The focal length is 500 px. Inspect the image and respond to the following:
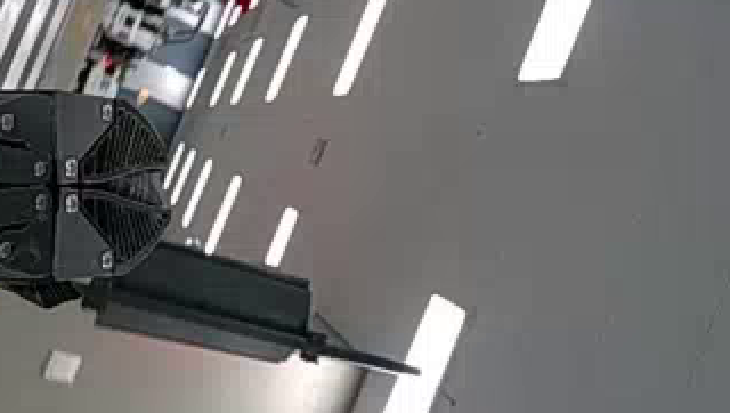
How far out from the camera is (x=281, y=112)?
19.014 ft

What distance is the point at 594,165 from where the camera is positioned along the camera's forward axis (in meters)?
2.050

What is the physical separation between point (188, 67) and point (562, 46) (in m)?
9.157

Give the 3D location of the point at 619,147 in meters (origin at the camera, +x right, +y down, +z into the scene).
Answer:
(0.977, -0.232, 1.983)

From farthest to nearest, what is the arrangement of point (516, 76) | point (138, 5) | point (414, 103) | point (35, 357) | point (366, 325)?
point (138, 5) > point (414, 103) > point (366, 325) > point (516, 76) > point (35, 357)

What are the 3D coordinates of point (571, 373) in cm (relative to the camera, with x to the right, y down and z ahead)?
(73.0, 59.3, 185.1)

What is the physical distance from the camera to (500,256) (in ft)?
7.535

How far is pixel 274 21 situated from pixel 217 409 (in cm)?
659.1

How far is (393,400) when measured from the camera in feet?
8.425

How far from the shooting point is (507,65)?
105.56 inches

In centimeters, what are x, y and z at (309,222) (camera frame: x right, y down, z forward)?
(-47.6, 13.1, 412.0)

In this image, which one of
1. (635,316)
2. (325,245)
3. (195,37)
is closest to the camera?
(635,316)

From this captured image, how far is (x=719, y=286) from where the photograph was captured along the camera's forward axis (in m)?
1.562

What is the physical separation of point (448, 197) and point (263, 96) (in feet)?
15.473

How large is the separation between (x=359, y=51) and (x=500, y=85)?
2020 millimetres

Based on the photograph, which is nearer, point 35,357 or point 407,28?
point 35,357

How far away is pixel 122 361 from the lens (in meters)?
2.152

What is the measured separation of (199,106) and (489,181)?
29.839 ft

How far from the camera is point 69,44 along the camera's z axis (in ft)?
18.440

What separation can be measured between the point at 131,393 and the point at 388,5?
3.521 m

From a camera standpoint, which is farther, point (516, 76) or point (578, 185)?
point (516, 76)

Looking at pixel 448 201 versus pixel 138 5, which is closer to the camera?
pixel 448 201

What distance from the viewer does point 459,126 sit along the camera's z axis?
2858 millimetres
